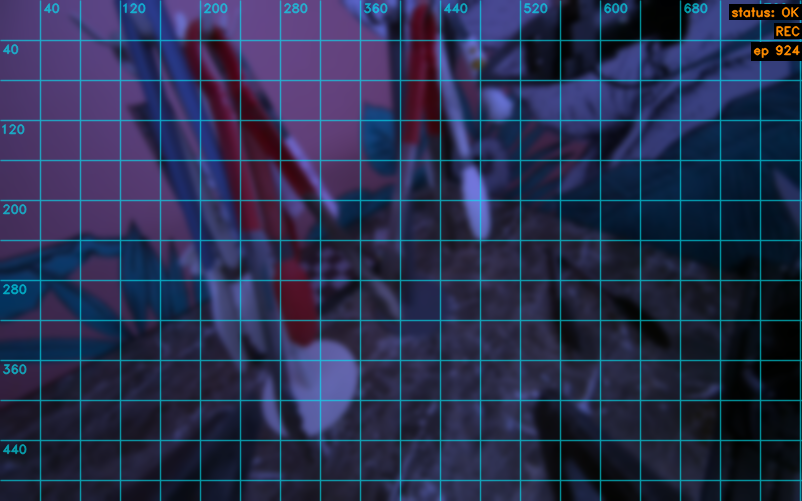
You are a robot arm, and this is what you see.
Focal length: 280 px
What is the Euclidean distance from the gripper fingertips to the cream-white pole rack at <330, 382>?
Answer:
365 millimeters
